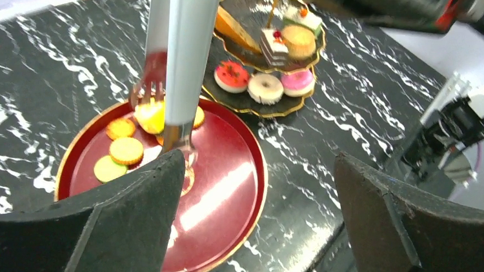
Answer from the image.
1. If the round yellow biscuit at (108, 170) slid a bit leftward in the camera's view, would the room between it and the gripper become smaller or larger?
a) smaller b) larger
b) larger
2. Reading the photo left to right like a line of English text, do you come to the round yellow biscuit before or after the photo's centre?
a) after b) before
b) before
